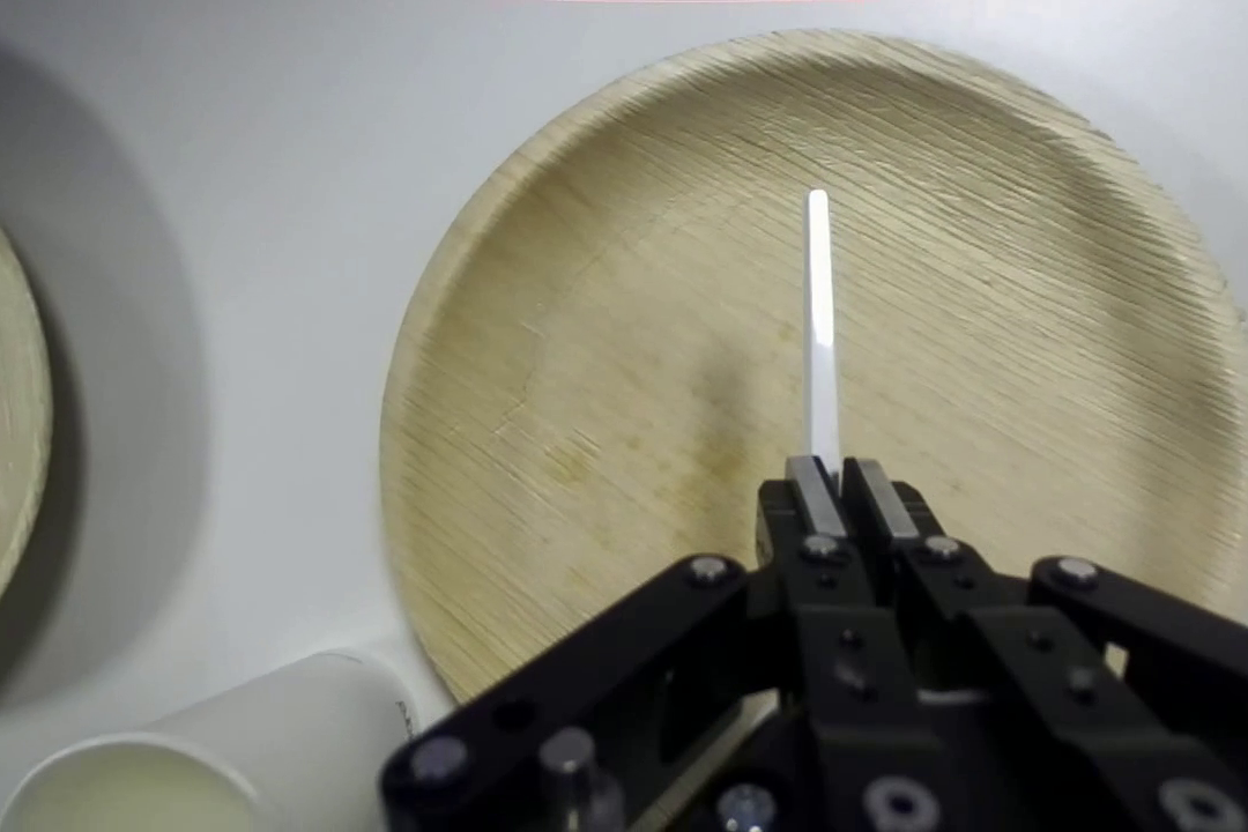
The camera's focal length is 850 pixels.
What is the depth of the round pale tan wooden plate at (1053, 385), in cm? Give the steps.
Actual span ≈ 23.2 cm
Edge pixels: (387, 391), (1231, 298)
Span in pixels = √((1231 - 387)² + (391 - 298)²) = 849 px
Depth = focal length · actual span / span in pixels = 850 · 23.2 / 849 = 23.2 cm
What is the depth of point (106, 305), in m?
0.28
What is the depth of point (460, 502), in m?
0.25
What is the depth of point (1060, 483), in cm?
25.0
